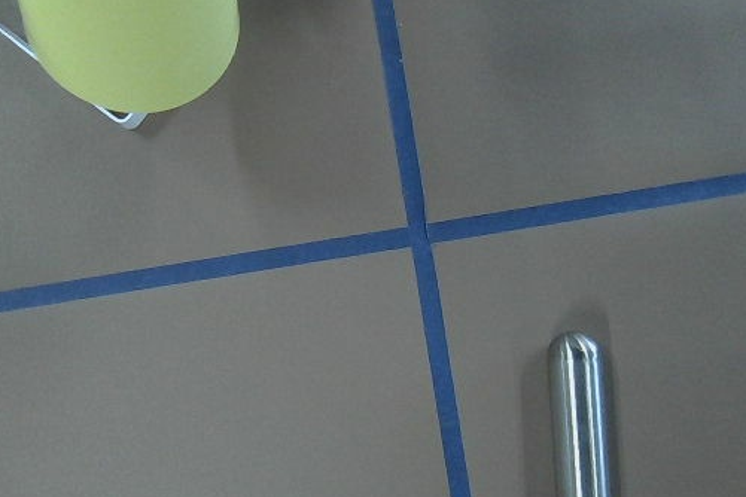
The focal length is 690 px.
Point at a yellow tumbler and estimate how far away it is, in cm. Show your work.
Location: (130, 24)
Edges: (26, 29), (237, 29)
Apparent size = 237 − 26 = 211 px
Real size ≈ 6.8 cm
Distance = focal length × real size / apparent size = 690 × 6.8 / 211 = 22.2 cm
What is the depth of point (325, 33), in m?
0.330
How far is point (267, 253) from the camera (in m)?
0.333
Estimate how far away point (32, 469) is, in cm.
33.6
